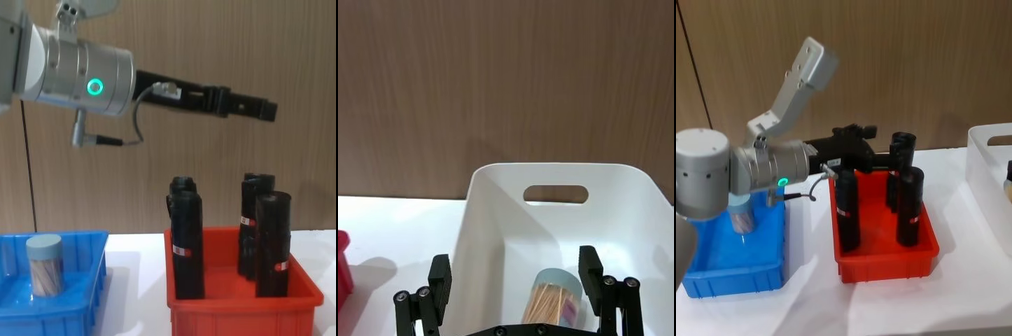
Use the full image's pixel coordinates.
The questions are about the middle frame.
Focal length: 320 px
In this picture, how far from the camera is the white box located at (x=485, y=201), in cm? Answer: I'd estimate 38 centimetres.
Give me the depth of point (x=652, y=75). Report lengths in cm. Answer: It's 40 centimetres away.
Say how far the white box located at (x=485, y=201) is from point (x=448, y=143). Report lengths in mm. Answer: approx 131 millimetres
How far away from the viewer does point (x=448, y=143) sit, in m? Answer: Maybe 0.47 metres.
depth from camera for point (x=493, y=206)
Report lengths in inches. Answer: It's roughly 15 inches from the lens.
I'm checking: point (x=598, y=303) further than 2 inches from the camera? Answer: yep
